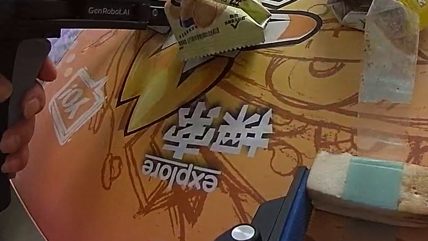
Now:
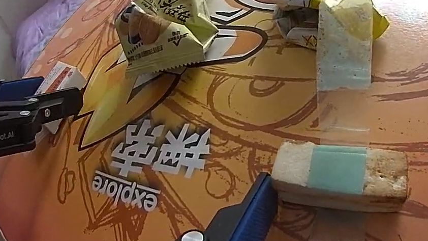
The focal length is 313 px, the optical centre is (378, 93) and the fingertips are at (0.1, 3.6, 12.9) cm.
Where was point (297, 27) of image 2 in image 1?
[353, 11]
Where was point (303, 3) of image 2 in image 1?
out of view
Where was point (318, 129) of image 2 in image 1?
[384, 107]
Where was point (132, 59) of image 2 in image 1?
[184, 42]
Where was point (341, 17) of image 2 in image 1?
[401, 1]
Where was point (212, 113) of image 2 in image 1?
[273, 94]
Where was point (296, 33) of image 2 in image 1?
[352, 17]
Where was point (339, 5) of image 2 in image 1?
out of view
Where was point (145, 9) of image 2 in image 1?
out of view
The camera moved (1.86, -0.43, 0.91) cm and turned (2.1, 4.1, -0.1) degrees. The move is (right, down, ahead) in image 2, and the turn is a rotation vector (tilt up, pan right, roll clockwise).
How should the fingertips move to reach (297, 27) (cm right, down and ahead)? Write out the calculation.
In image 1: (353, 11)
Lens distortion: too large to triangulate
Estimated depth ≈ 16.9 cm
Right of the camera ≈ -4.6 cm
Down from the camera ≈ -3.7 cm
From the fingertips = (right, down, depth) − fingertips = (-4.6, -3.7, 16.9) − (0.1, 3.6, 12.9) = (-4.7, -7.3, 4.0) cm
Between the fingers? no
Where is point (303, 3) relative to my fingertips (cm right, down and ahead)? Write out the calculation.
In image 1: out of view, so can't triangulate
Estimated depth ≈ 15.2 cm
Right of the camera ≈ -3.8 cm
Down from the camera ≈ -4.6 cm
From the fingertips = (right, down, depth) − fingertips = (-3.8, -4.6, 15.2) − (0.1, 3.6, 12.9) = (-3.9, -8.2, 2.3) cm
Between the fingers? no
